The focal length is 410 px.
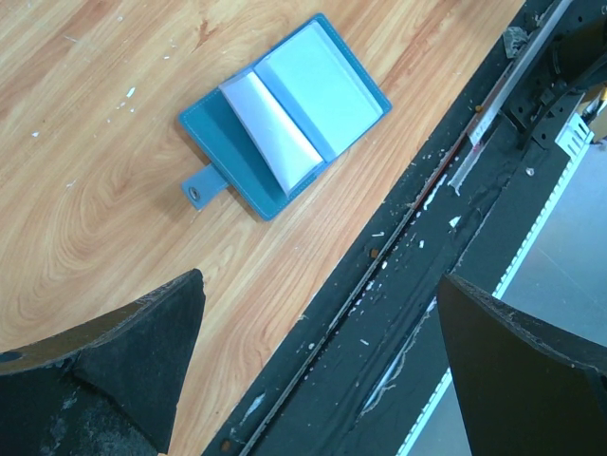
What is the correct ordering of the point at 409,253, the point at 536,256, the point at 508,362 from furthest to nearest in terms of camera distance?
the point at 536,256 → the point at 409,253 → the point at 508,362

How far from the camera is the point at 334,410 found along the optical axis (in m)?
0.352

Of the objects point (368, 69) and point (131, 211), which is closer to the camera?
point (131, 211)

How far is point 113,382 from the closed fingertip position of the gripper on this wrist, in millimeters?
79

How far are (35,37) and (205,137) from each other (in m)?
0.131

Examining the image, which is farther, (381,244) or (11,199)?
(381,244)

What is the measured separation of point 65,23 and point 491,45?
1.243 feet

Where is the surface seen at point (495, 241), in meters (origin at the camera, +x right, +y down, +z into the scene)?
(0.194, 0.014, 0.405)

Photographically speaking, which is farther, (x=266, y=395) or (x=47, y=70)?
(x=266, y=395)

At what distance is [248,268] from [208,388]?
3.87 inches

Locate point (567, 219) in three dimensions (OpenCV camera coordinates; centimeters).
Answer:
(29.2, -0.9, 43.5)

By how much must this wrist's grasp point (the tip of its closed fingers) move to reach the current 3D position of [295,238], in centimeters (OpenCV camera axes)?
(-1.3, -1.0, 19.7)

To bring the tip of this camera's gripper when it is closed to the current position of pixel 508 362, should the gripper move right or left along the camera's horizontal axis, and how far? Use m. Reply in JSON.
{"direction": "right", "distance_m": 0.041}

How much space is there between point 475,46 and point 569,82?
0.371ft

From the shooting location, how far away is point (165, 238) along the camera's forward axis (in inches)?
12.42

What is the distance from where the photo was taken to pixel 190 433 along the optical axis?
318 millimetres

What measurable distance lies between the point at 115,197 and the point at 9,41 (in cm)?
12.3

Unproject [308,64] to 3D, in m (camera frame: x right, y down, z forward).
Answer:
(0.005, -0.133, 0.335)

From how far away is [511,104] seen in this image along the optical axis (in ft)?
1.334

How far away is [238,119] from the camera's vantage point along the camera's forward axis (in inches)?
12.56

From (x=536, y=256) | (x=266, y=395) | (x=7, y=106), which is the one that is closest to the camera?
(x=7, y=106)

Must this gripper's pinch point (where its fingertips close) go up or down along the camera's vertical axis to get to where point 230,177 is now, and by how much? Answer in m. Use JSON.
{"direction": "up", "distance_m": 0.058}

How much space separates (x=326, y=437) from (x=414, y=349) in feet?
0.362

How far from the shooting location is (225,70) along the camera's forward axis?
330 millimetres

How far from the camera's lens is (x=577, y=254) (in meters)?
0.439

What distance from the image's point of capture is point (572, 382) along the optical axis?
6.8cm

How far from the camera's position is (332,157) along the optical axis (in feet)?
1.131
